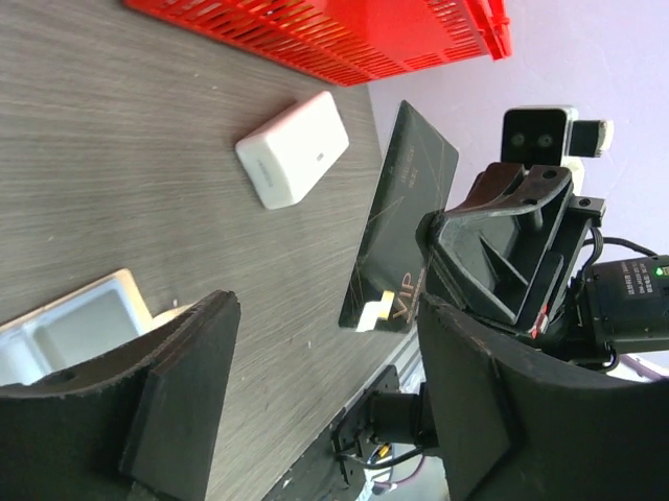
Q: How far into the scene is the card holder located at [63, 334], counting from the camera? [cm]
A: 23.5 cm
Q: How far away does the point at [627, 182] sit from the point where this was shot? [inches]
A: 24.5 in
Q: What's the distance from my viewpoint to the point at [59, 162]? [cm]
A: 24.9 cm
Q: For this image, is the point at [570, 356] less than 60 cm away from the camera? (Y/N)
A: Y
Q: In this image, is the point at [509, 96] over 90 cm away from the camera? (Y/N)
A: N
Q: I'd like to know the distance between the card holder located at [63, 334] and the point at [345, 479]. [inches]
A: 14.4 in
